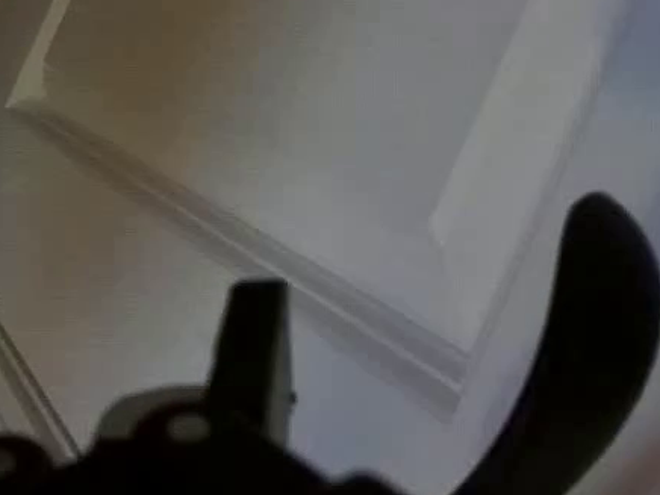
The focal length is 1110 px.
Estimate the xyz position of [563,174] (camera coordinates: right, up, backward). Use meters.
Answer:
(0.064, 0.020, -0.301)

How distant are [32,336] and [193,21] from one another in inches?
7.44

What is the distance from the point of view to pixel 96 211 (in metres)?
0.597

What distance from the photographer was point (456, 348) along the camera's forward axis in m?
0.314

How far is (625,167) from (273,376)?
0.569 ft

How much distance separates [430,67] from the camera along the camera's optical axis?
37.5 cm

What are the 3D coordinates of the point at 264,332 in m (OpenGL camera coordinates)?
(-0.008, -0.011, -0.139)

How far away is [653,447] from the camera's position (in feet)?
0.806

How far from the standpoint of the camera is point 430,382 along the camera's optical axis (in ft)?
1.041

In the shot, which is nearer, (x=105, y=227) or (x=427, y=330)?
(x=427, y=330)

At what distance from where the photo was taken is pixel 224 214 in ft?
1.530

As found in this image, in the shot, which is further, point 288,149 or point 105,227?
point 105,227

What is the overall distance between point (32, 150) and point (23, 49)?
154 millimetres

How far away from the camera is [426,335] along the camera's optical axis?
0.326 m

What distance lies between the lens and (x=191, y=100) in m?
0.546

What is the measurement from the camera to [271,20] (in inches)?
19.67

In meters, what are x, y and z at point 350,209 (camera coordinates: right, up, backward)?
(0.007, 0.013, -0.386)

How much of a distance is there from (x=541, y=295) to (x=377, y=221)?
0.291 ft

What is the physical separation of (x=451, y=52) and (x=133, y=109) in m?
0.284

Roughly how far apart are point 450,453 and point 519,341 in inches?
1.43

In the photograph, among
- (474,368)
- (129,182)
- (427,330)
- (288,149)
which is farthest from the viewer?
(129,182)

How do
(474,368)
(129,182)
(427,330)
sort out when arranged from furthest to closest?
(129,182), (427,330), (474,368)
